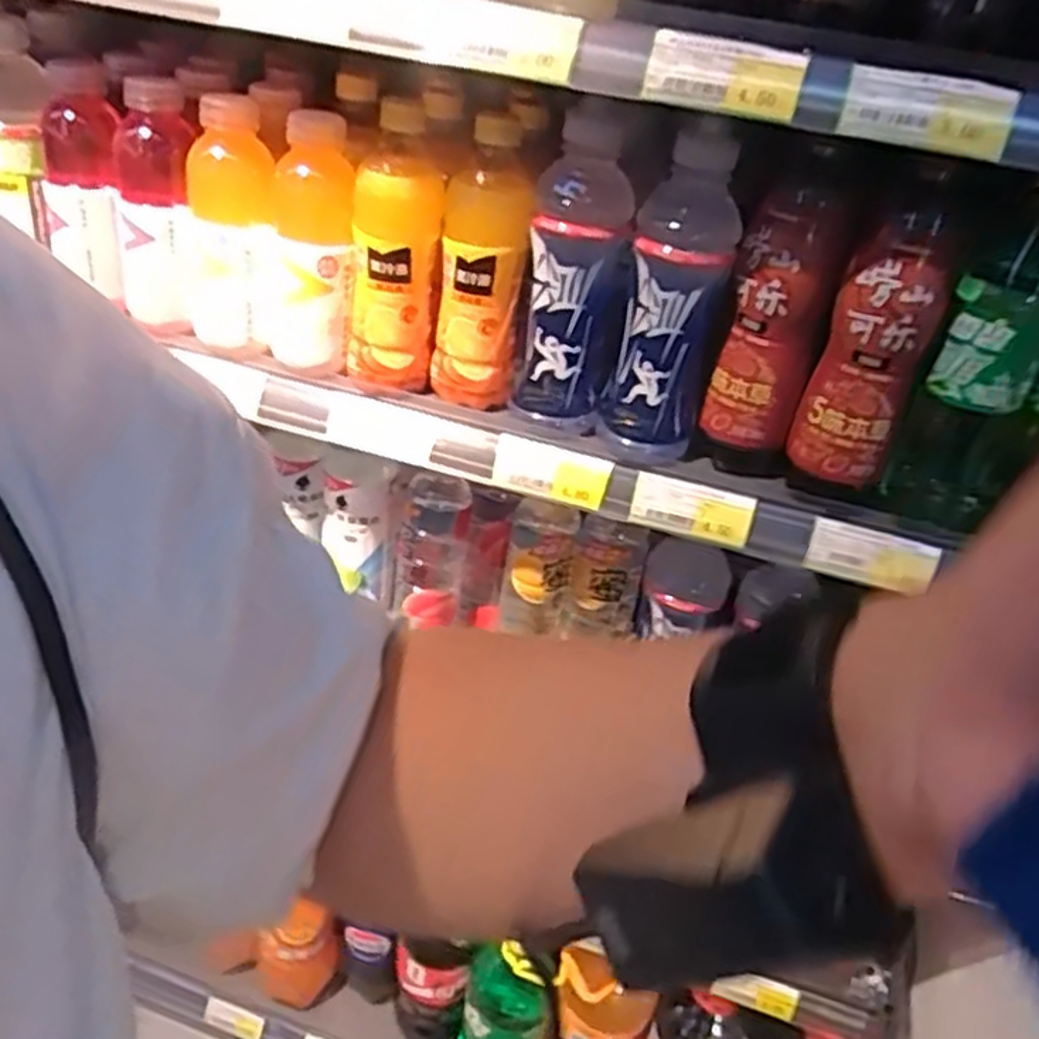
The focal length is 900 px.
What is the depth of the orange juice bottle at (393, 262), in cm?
65.5
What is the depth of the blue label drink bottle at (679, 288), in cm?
62.6
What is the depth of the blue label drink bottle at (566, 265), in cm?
64.4
